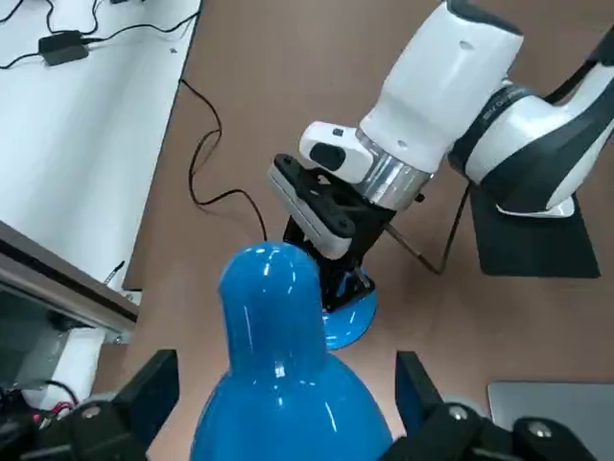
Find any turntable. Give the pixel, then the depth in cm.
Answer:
no turntable in this image
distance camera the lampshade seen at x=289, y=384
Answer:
14.4 cm
